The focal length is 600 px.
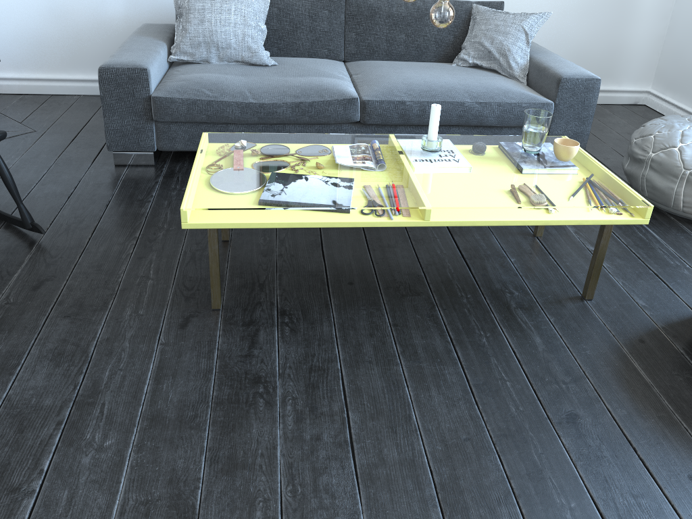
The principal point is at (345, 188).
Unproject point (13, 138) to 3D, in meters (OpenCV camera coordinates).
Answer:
(-1.72, -0.26, 3.07)

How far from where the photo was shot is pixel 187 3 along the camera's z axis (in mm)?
3039

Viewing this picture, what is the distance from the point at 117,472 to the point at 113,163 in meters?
1.80

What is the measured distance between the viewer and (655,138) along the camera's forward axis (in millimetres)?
2660

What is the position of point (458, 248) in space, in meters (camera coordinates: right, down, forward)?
(0.44, 0.23, 2.31)

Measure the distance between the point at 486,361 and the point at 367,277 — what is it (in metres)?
0.52

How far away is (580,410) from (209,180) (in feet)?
34.0

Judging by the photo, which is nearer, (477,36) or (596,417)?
(596,417)

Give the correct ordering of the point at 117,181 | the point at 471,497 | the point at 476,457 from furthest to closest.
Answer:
the point at 117,181 > the point at 476,457 > the point at 471,497

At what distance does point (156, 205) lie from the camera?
2483mm

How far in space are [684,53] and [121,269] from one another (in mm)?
3673

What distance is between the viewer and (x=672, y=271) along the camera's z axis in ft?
7.31

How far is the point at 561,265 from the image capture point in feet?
7.30

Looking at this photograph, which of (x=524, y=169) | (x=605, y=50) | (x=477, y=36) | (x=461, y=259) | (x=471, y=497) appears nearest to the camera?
(x=471, y=497)

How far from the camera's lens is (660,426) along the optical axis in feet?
5.06

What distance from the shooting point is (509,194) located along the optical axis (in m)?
11.2

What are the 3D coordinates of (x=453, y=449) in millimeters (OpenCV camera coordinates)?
(260, 632, 1443)

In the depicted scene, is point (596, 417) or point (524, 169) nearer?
point (596, 417)

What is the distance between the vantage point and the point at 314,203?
1143cm

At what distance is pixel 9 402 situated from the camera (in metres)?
1.50

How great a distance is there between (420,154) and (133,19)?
876 centimetres

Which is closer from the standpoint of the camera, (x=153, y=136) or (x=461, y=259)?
(x=461, y=259)

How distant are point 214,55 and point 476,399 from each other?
219 centimetres
